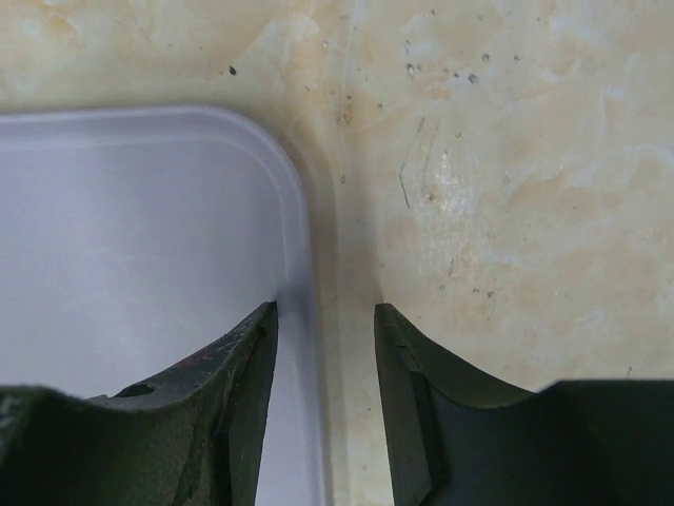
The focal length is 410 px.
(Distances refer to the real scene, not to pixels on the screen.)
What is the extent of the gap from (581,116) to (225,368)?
137mm

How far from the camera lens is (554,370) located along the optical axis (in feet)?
0.52

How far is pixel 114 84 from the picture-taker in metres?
0.14

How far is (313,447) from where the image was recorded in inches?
6.48

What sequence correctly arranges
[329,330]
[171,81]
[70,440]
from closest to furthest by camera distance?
[70,440], [171,81], [329,330]

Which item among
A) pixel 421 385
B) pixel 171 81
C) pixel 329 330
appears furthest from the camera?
pixel 329 330

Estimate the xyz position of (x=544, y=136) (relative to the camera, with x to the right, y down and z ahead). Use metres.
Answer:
(0.071, -0.041, 0.139)

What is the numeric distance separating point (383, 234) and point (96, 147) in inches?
4.06

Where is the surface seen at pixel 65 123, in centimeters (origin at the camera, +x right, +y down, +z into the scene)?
(-9.1, -4.4, 13.7)

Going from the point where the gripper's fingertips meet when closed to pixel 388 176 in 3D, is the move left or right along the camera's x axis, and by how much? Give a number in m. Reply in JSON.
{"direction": "right", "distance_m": 0.021}

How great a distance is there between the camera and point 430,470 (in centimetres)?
7.3

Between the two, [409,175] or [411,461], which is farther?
[409,175]

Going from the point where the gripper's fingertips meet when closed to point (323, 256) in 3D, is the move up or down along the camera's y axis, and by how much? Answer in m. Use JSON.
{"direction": "up", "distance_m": 0.020}

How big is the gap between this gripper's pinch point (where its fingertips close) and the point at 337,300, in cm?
0.7

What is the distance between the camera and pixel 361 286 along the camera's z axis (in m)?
0.15

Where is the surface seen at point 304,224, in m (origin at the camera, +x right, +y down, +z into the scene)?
(-0.011, -0.011, 0.146)

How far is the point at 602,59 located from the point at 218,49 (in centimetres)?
12.6

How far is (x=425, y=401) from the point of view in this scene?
0.253ft

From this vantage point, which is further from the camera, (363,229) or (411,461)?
(363,229)

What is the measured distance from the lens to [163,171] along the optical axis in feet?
0.46

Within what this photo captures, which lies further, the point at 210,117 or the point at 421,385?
the point at 210,117

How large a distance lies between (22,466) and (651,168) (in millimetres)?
179

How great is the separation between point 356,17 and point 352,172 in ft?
0.16

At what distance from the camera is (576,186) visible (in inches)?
5.63

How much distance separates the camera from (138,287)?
0.493 feet

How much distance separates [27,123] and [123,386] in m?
0.10

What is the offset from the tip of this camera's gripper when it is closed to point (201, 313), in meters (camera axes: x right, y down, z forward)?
(-0.046, 0.001, 0.004)
